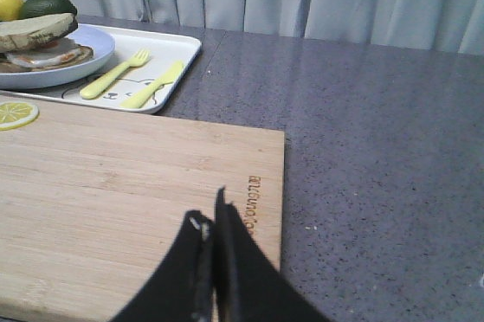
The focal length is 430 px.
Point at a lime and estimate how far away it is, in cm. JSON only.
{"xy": [49, 2], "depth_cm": 66.6}
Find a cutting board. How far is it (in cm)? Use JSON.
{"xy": [57, 211], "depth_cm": 32.2}
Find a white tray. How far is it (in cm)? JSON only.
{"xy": [167, 48], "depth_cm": 67.8}
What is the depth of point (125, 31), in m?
0.713
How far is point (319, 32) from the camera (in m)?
0.754
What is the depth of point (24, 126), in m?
0.426
